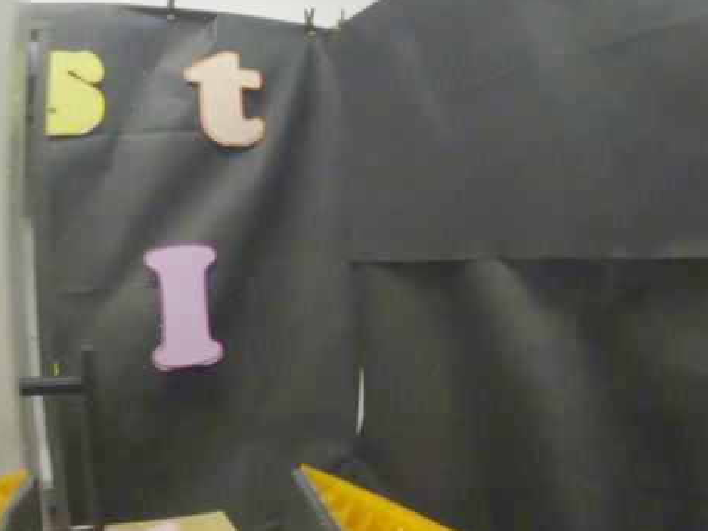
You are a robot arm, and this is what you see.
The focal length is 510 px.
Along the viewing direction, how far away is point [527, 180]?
2.9 ft
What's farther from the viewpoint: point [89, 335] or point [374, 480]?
point [374, 480]
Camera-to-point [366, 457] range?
4.1 ft
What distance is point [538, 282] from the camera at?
2.9 ft
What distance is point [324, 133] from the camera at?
4.1 ft
